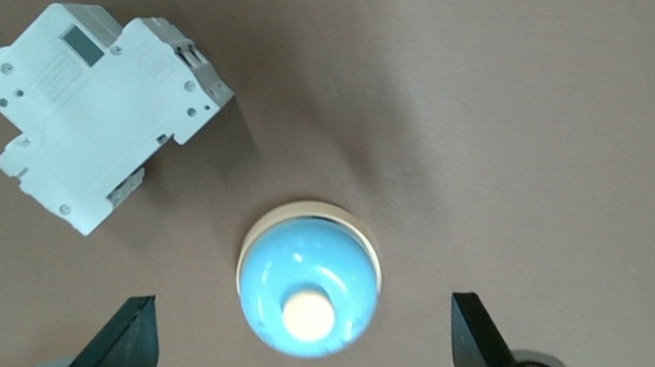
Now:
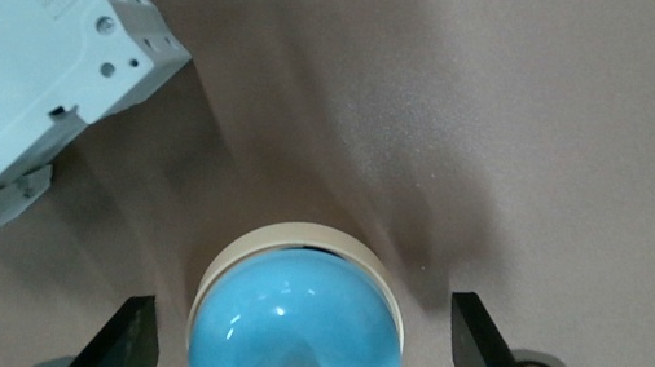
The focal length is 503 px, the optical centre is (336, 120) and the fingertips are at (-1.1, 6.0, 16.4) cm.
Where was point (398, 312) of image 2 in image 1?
[377, 260]
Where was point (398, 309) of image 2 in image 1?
[377, 258]
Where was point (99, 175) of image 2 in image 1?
[173, 171]
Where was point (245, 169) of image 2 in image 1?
[271, 165]
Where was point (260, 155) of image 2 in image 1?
[282, 156]
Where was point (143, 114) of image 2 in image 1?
[202, 132]
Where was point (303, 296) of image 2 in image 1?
[313, 249]
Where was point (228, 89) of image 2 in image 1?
[258, 113]
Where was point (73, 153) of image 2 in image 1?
[156, 158]
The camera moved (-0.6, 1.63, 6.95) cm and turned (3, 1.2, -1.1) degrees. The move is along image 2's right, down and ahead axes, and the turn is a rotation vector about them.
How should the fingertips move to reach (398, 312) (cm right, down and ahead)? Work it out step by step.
Same point in image 1: (377, 260)
Lens distortion: small
With the camera's turn undone = (377, 260) rotated by (-3, -1.2, 1.1) degrees = (364, 289)
Disparity in x = 364 − 398 = -34 px
Pixels from centre = 364 − 336 = 28 px
Depth = (focal length × move right − pixels from centre × move ahead) ÷ disparity = (503 × (-0.6) − 28 × 6.95) ÷ (-34) = (-301.8 − 194.6) ÷ (-34) = -496.4 ÷ (-34) = 14.6 cm
Right of the camera = (x − centre x) × depth ÷ focal length = (398 − 336) × 14.6 ÷ 503 = 1.8 cm
Down from the camera = (y − centre y) × depth ÷ focal length = (312 − 120) × 14.6 ÷ 503 = 5.6 cm
From the fingertips = (right, down, depth) − fingertips = (1.8, 5.6, 14.6) − (-1.1, 6.0, 16.4) = (2.9, -0.4, -1.8) cm
Is that point where the fingertips would close? maybe
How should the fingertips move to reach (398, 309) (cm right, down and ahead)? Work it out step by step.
Same point in image 1: (377, 258)
Lens distortion: small
With the camera's turn undone = (377, 258) rotated by (-3, -1.2, 1.1) degrees = (364, 287)
Disparity in x = 364 − 398 = -34 px
Pixels from centre = 364 − 336 = 28 px
Depth = (focal length × move right − pixels from centre × move ahead) ÷ disparity = (503 × (-0.6) − 28 × 6.95) ÷ (-34) = (-301.8 − 194.6) ÷ (-34) = -496.4 ÷ (-34) = 14.6 cm
Right of the camera = (x − centre x) × depth ÷ focal length = (398 − 336) × 14.6 ÷ 503 = 1.8 cm
Down from the camera = (y − centre y) × depth ÷ focal length = (309 − 120) × 14.6 ÷ 503 = 5.5 cm
From the fingertips = (right, down, depth) − fingertips = (1.8, 5.5, 14.6) − (-1.1, 6.0, 16.4) = (2.9, -0.5, -1.8) cm
Is that point where the fingertips would close? maybe
